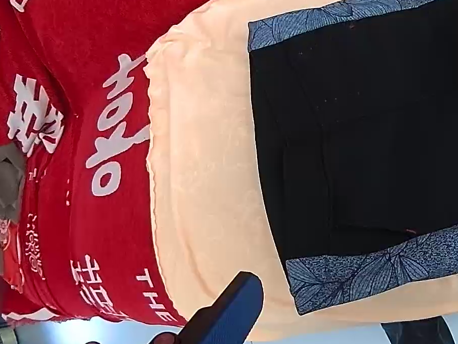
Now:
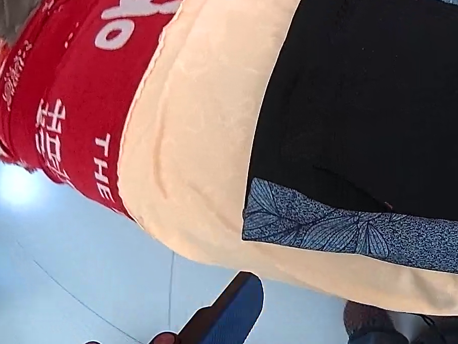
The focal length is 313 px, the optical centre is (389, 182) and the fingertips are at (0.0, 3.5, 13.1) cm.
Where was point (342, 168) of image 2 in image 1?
[356, 218]
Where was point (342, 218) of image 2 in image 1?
[375, 260]
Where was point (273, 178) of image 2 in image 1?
[301, 253]
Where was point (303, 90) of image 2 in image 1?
[291, 164]
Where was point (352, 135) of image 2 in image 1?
[352, 184]
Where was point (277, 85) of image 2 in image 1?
[267, 169]
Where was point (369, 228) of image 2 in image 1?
[401, 259]
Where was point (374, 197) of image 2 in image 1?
[396, 230]
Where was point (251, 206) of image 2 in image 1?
[294, 285]
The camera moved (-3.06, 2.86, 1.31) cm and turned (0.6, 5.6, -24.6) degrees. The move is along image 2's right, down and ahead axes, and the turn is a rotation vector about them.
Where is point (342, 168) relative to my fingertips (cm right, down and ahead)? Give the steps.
In image 1: (356, 218)
Lens distortion: small
Without the rotation = (356, 218) rotated by (-0.6, -5.6, 24.6) degrees = (313, 198)
Shift in y = 198 - 168 = 30 px
Pixels from centre = 198 - 182 = 16 px
Depth = (focal length · move down - pixels from centre · move ahead) / shift = (313 · 2.86 - 16 · 1.31) / 30 = (895.18 - 20.96) / 30 = 874.22 / 30 = 29.1 cm
Right of the camera = (x - centre x) · depth / focal length = (342 - 389) · 29.1 / 313 = -4.4 cm
Down from the camera = (y - centre y) · depth / focal length = (168 - 182) · 29.1 / 313 = -1.3 cm
From the fingertips = (right, down, depth) - fingertips = (-4.4, -1.3, 29.1) - (0.0, 3.5, 13.1) = (-4.4, -4.8, 16.0) cm
Is that point where the fingertips would close? no
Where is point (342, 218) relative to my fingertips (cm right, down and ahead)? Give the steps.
In image 1: (375, 260)
Lens distortion: small
Without the rotation = (375, 260) rotated by (-0.6, -5.6, 24.6) degrees = (312, 245)
Shift in x = 312 - 342 = -30 px
Pixels from centre = 312 - 389 = -77 px
Depth = (focal length · move right - pixels from centre · move ahead) / shift = (313 · (-3.06) - (-77) · 1.31) / (-30) = (-957.78 - (-100.87)) / (-30) = -856.91 / (-30) = 28.6 cm
Right of the camera = (x - centre x) · depth / focal length = (342 - 389) · 28.6 / 313 = -4.3 cm
Down from the camera = (y - centre y) · depth / focal length = (218 - 182) · 28.6 / 313 = 3.3 cm
From the fingertips = (right, down, depth) - fingertips = (-4.3, 3.3, 28.6) - (0.0, 3.5, 13.1) = (-4.3, -0.2, 15.5) cm
Is that point where the fingertips would close? no
